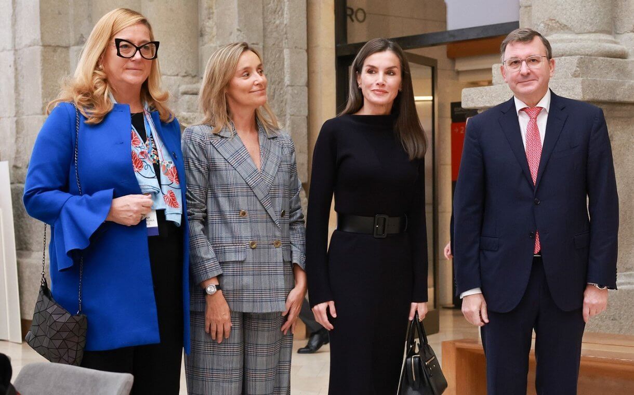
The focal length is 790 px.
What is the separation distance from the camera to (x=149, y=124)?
2936mm

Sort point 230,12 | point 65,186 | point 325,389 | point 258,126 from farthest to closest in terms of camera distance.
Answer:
point 230,12 > point 325,389 > point 258,126 > point 65,186

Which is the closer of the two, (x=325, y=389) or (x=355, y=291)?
(x=355, y=291)

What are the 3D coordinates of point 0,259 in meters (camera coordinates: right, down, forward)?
(-2.76, 0.54, 6.93)

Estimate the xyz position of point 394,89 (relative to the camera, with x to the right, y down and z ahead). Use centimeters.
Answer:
(30, -42, 311)

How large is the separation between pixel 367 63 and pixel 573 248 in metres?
1.04

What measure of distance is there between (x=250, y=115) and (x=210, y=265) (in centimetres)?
65

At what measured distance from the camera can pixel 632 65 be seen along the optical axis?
455 centimetres

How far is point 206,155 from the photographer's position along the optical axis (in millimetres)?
3070

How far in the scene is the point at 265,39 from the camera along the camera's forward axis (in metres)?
6.91

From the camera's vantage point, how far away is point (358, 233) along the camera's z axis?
3.08m

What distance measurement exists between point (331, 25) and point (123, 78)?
4.59 m

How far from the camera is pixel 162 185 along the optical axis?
9.38ft

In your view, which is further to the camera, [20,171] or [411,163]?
[20,171]

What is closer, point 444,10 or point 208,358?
point 208,358

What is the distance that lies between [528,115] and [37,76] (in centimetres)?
491

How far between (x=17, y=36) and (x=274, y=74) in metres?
2.23

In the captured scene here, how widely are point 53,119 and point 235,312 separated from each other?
3.20ft

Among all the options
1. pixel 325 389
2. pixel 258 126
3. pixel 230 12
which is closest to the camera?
pixel 258 126

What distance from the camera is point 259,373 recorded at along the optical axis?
308cm

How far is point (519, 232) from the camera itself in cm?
281

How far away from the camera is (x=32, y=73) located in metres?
6.68

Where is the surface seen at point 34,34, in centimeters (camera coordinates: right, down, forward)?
(-236, -136, 663)
